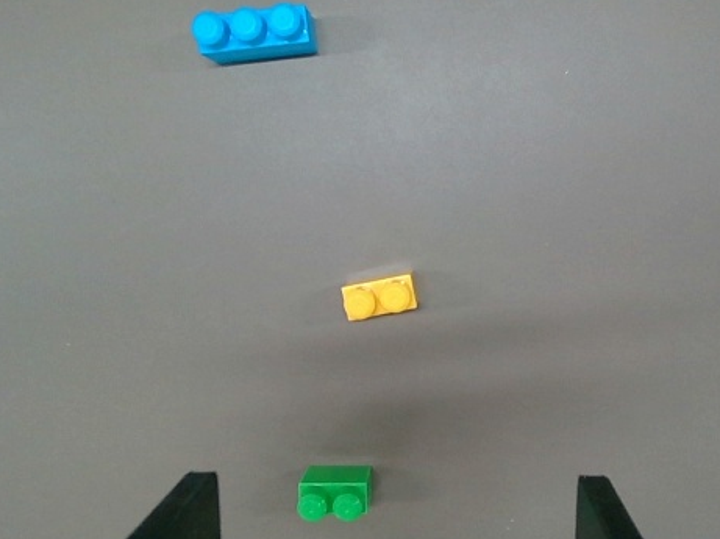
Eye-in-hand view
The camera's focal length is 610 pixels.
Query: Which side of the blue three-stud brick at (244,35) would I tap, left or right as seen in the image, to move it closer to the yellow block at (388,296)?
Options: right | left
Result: left
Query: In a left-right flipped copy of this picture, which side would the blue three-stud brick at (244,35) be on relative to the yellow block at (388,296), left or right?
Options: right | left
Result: right
